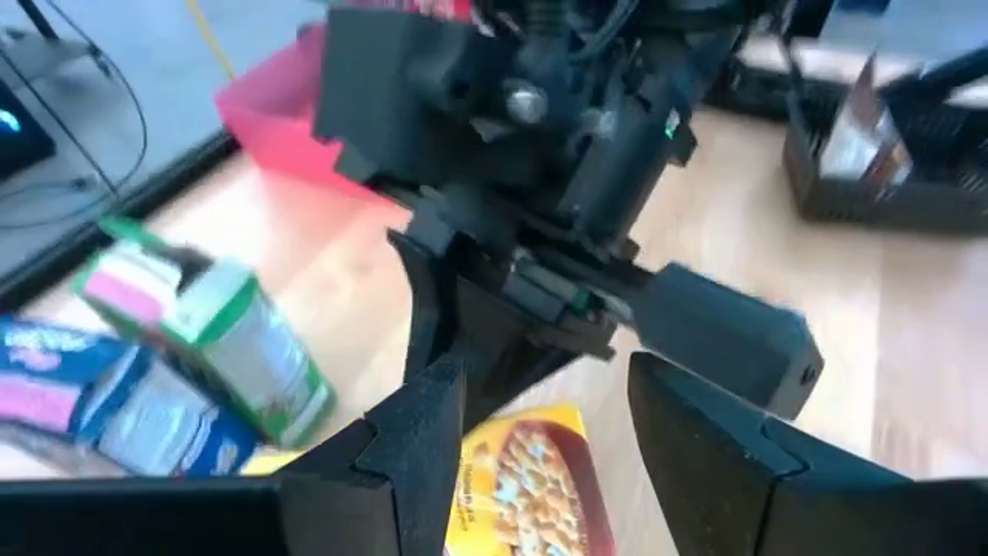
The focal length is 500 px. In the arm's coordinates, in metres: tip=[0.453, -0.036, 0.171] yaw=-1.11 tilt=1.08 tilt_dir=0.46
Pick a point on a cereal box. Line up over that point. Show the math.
Cereal box: pixel (527, 511)
Where the gripper would land: (528, 485)
Offset right in the image ≈ 0.000 m
Offset up in the image ≈ -0.007 m
Image right, in the arm's axes = (cos(yaw), sin(yaw)) = (cos(-1.11), sin(-1.11)) = (0.445, -0.896)
Image up, in the arm's axes = (-sin(yaw), cos(yaw)) = (0.896, 0.445)
Move = offset right × image right + offset up × image up = 0.000 × (0.445, -0.896) + (-0.007) × (0.896, 0.445) = (-0.006, -0.003) m
Goal = tip + move = (0.453, -0.036) + (-0.006, -0.003) = (0.447, -0.039) m
Distance to move = √((-0.006)² + (-0.003)²) = 0.007 m
Lined up before the move (within 0.02 m)? 0.007 < 0.02, so yes
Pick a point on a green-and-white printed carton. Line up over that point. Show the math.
Green-and-white printed carton: pixel (179, 298)
Where the gripper would land: (528, 485)
Offset right in the image ≈ -0.136 m
Offset up in the image ≈ 0.066 m
Image right, in the arm's axes = (cos(yaw), sin(yaw)) = (cos(-1.11), sin(-1.11)) = (0.445, -0.896)
Image up, in the arm's axes = (-sin(yaw), cos(yaw)) = (0.896, 0.445)
Move = offset right × image right + offset up × image up = -0.136 × (0.445, -0.896) + 0.066 × (0.896, 0.445) = (-0.001, 0.151) m
Goal = tip + move = (0.453, -0.036) + (-0.001, 0.151) = (0.452, 0.115) m
Distance to move = √((-0.001)² + 0.151²) = 0.151 m
Lined up before the move (within 0.02 m)? 0.151 ≥ 0.02, so no
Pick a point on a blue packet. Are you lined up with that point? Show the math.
Blue packet: pixel (90, 388)
Where the gripper would land: (528, 485)
Offset right in the image ≈ -0.153 m
Offset up in the image ≈ 0.029 m
Image right, in the arm's axes = (cos(yaw), sin(yaw)) = (cos(-1.11), sin(-1.11)) = (0.445, -0.896)
Image up, in the arm's axes = (-sin(yaw), cos(yaw)) = (0.896, 0.445)
Move = offset right × image right + offset up × image up = -0.153 × (0.445, -0.896) + 0.029 × (0.896, 0.445) = (-0.042, 0.150) m
Goal = tip + move = (0.453, -0.036) + (-0.042, 0.150) = (0.411, 0.114) m
Distance to move = √((-0.042)² + 0.150²) = 0.156 m
Lined up (within 0.02 m)? 0.156 ≥ 0.02, so no
